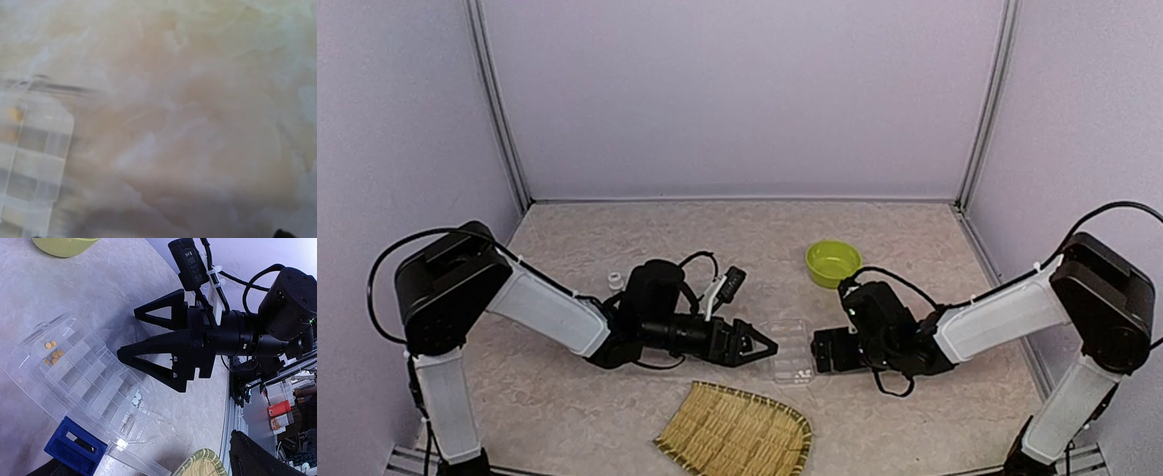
Operator: Let me know the depth of the small blue block @ (x=74, y=447).
Robot: 65 millimeters.
Operator: Who's closer to the camera, the spot at (x=67, y=385) or the spot at (x=243, y=278)?
Robot: The spot at (x=67, y=385).
Operator: how far the small blue block @ (x=74, y=447) from the organiser @ (x=85, y=376)
Robot: 104 millimeters.
Operator: From the camera, how far is the spot at (x=9, y=326)?
Robot: 117 millimeters.
Operator: Between the spot at (x=243, y=278) and the spot at (x=289, y=324), how far is it?
Robot: 474 millimeters.
Operator: What's the depth to the organiser @ (x=85, y=376)?
Robot: 160 millimeters.
Operator: What's the camera's distance to the spot at (x=221, y=458)?
Robot: 268 millimeters.
Operator: Which lies at the greater depth: the spot at (x=289, y=324) or the spot at (x=79, y=456)?
Robot: The spot at (x=289, y=324).
